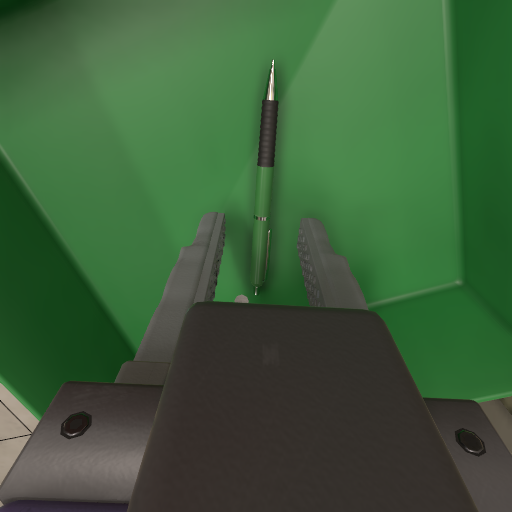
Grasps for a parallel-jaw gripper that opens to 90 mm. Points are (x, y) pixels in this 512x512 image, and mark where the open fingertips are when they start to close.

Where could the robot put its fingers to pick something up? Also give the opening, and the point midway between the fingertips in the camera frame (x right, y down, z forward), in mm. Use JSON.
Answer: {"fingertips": [[236, 194], [289, 196]], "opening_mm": 32, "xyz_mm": [4, -37, 197]}

